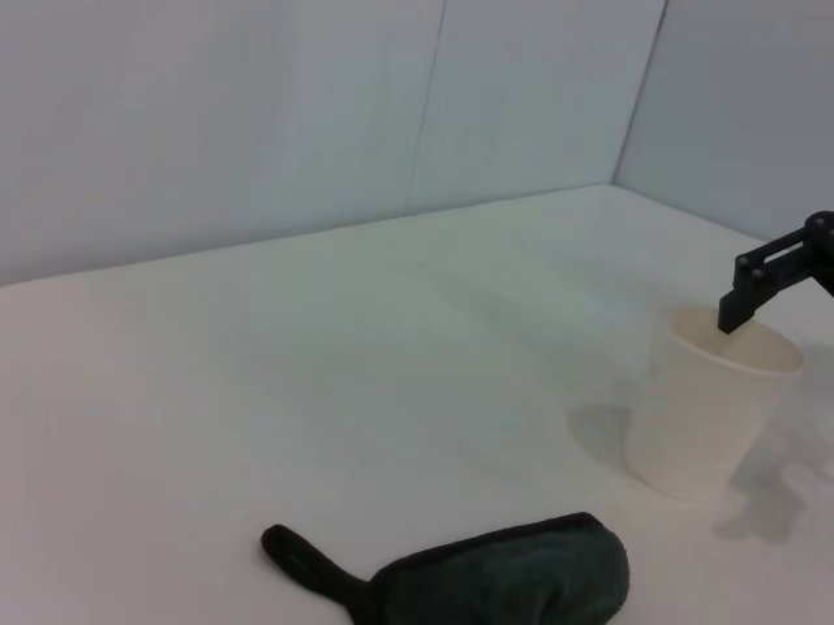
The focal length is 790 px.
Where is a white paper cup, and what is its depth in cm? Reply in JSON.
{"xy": [713, 387], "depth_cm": 35.7}
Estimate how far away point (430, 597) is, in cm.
28.9
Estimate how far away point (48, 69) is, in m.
0.421
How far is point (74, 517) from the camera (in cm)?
29.5
